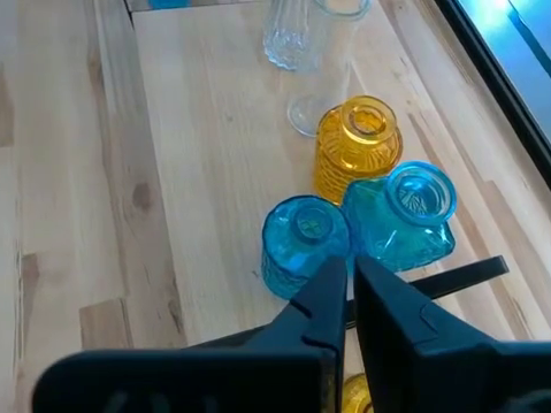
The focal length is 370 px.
**Does the camera see the surface at (346, 104) at a greater distance than the turquoise vases seen at (403, 218)?
1: Yes 2: No**
1: Yes

**Work out how far the surface at (148, 244) is from the turquoise vases seen at (403, 218).
1: 25.7 centimeters 2: 109.1 centimeters 3: 53.0 centimeters**
1: 25.7 centimeters

**Say whether the surface at (284, 220) sits closer to the lens than the surface at (148, 244) does.
1: No 2: Yes**
2: Yes

**Depth-wise, the surface at (53, 27) or the surface at (215, 124): which comes first?
1: the surface at (53, 27) 2: the surface at (215, 124)**
2: the surface at (215, 124)

**The surface at (190, 200) closer than 20 centimeters to the lens?
1: Yes 2: No**
2: No

**Range to the surface at (116, 234)?
1: 38.9 centimeters 2: 96.5 centimeters 3: 61.3 centimeters**
1: 38.9 centimeters

